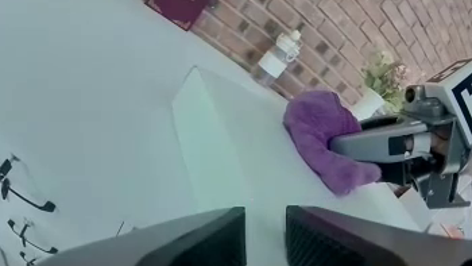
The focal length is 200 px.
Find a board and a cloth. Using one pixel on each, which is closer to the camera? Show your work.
Board: at (224, 157), depth ≈ 13.9 cm
Cloth: at (325, 137), depth ≈ 21.5 cm
Compare the depths: 13.9 < 21.5
Closer: board
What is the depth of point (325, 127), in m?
0.216
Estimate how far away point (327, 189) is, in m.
0.164
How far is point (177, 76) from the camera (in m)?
0.315
